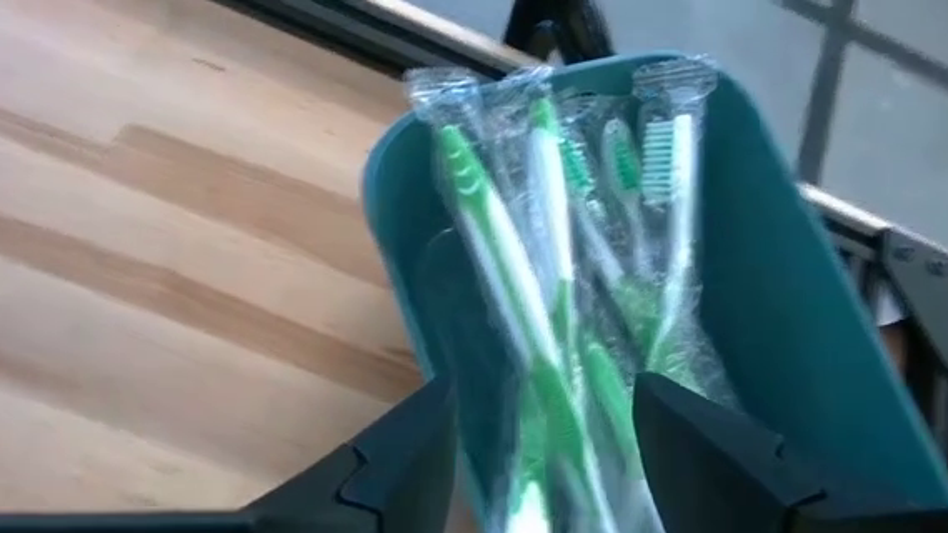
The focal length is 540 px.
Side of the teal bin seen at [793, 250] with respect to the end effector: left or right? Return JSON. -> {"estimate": "right"}
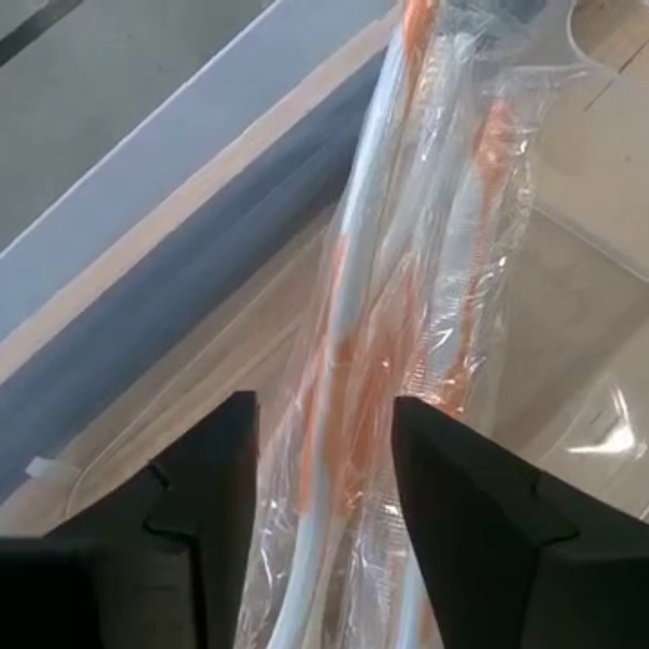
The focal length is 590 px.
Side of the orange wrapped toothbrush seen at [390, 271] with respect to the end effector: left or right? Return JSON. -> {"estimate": "right"}
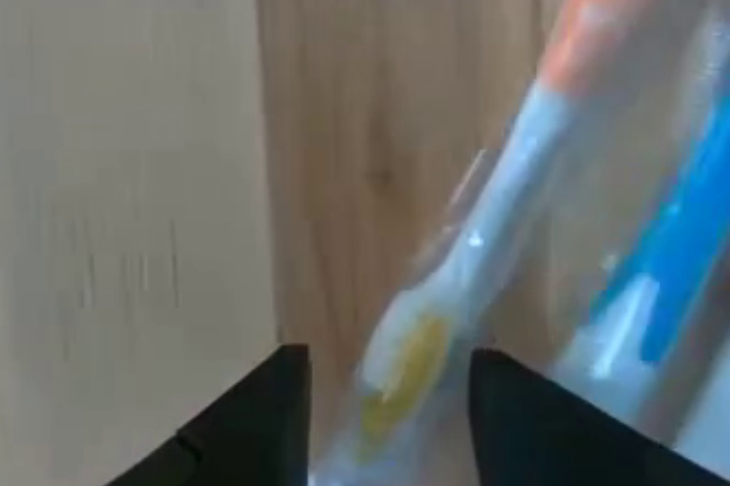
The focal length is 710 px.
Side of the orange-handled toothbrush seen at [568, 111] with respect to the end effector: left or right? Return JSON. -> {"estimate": "right"}
